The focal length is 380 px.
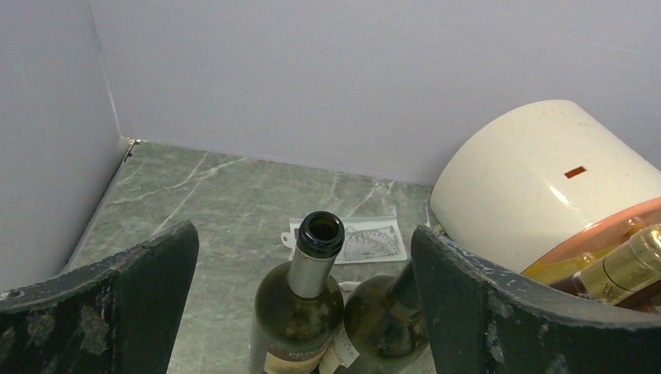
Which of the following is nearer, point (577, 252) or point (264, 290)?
point (264, 290)

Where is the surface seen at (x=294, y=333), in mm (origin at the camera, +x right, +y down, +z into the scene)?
(-28, 113, 287)

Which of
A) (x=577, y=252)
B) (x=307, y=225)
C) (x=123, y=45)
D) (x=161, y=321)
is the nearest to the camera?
(x=161, y=321)

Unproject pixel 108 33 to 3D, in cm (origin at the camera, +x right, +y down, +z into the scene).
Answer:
(-30.9, -21.4, 50.6)

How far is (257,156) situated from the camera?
2.158 feet

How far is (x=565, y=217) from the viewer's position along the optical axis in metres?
0.38

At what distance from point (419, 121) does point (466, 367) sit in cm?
53.4

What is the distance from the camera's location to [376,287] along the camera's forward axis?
301 millimetres

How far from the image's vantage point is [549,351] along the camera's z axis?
0.06 metres

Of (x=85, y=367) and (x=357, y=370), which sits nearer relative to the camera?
(x=85, y=367)

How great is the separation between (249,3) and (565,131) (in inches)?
16.21

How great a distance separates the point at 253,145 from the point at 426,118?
0.954 feet

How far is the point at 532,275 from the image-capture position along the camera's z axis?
0.41 meters

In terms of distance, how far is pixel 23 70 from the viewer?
38.2 cm

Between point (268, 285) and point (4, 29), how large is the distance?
1.171ft

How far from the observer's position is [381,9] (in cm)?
47.4

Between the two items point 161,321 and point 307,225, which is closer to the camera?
point 161,321

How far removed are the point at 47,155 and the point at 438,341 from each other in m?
0.50

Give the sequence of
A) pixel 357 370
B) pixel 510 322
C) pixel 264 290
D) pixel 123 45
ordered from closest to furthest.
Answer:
pixel 510 322, pixel 264 290, pixel 357 370, pixel 123 45

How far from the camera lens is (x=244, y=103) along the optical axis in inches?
22.91

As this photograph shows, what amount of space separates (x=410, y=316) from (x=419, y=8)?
1.242ft

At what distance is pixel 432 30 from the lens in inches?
19.39

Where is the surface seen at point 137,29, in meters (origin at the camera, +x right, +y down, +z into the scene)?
(-0.264, -0.217, 0.501)
